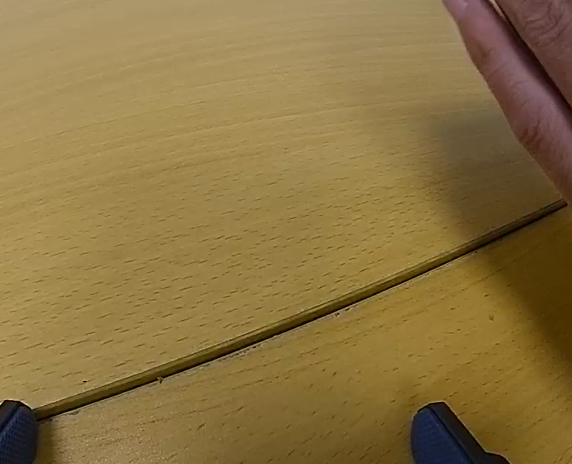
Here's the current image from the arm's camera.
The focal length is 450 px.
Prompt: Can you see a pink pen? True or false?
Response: False.

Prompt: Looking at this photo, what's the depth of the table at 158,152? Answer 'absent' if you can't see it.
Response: 17.4 cm.

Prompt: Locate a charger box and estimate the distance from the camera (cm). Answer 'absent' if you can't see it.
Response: absent

